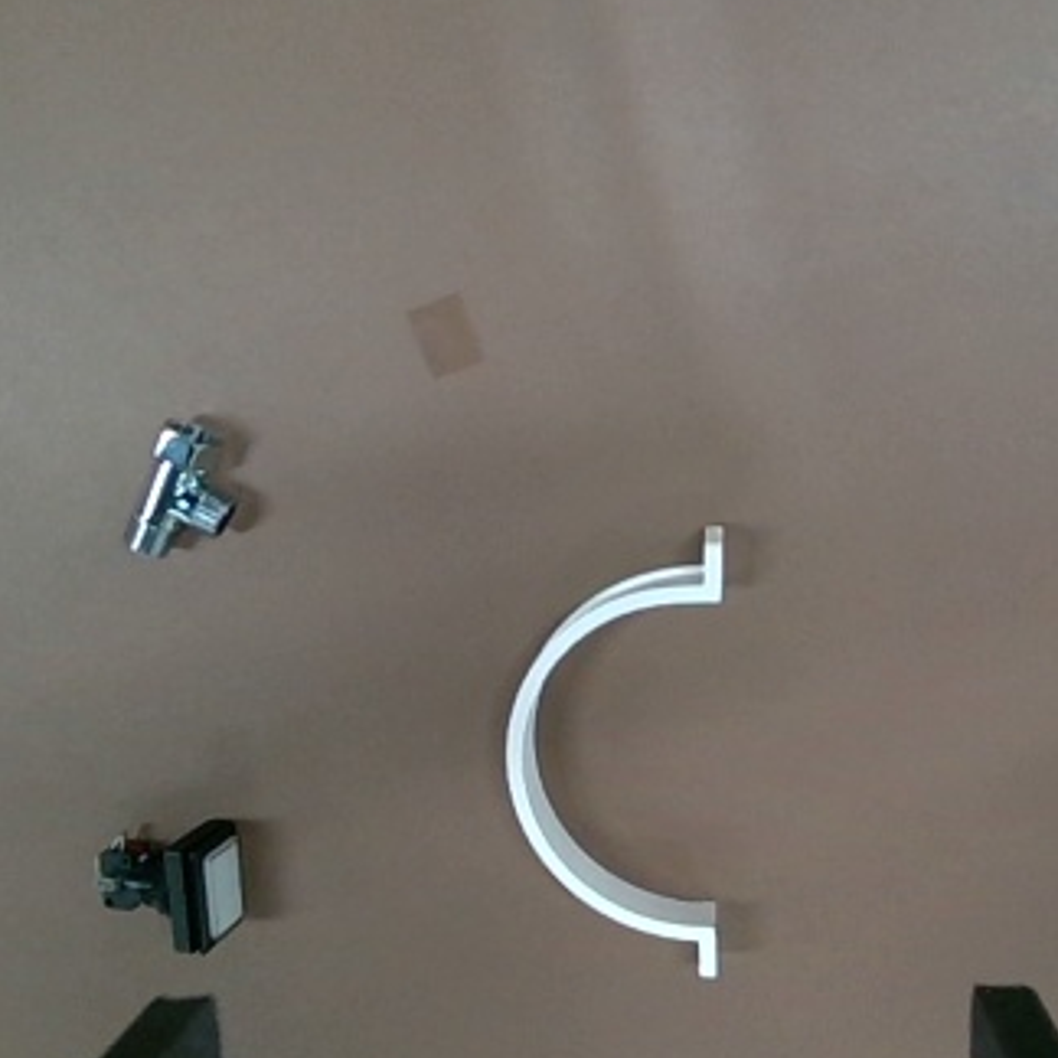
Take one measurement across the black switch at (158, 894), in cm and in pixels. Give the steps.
True span ≈ 6.8 cm
Edge pixels: (101, 904), (243, 880)
Apparent span = √((243 - 101)² + (904 - 880)²) = 144 px
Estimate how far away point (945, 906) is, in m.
0.561
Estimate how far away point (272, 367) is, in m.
0.527
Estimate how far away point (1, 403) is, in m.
0.536
